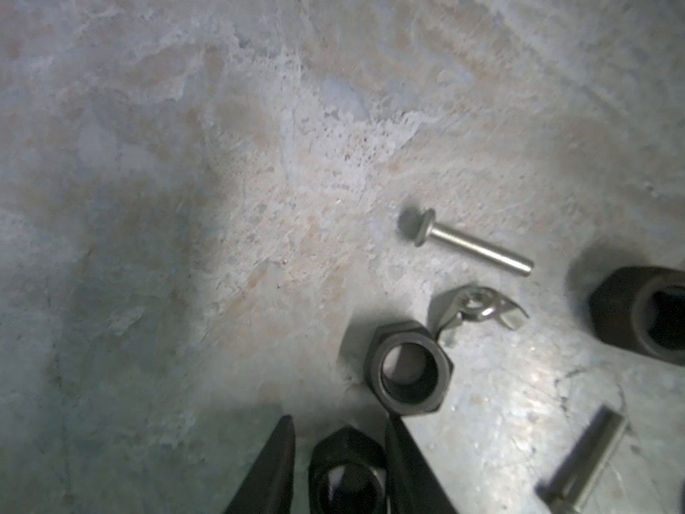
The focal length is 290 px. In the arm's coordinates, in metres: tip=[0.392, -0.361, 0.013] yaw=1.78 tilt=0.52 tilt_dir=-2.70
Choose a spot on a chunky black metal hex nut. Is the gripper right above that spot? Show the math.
Chunky black metal hex nut: pixel (347, 475)
Spot straight below the gripper: (337, 422)
Gap right in the picture ≈ 0.004 m
Gap up in the picture ≈ -0.010 m
Picture right, in the arm's axes = (cos(yaw), sin(yaw)) = (cos(1.78), sin(1.78)) = (-0.208, 0.978)
Picture up, in the arm's axes = (-sin(yaw), cos(yaw)) = (-0.978, -0.208)
Move = gap right * picture right + gap up * picture up = 0.004 * (-0.208, 0.978) + (-0.010) * (-0.978, -0.208) = (0.009, 0.006) m
Goal = tip + move = (0.392, -0.361) + (0.009, 0.006) = (0.401, -0.355) m
Length of the move = sqrt(0.009^2 + 0.006^2) = 0.011 m
Lined up (within 0.02 m)? 0.011 < 0.02, so yes
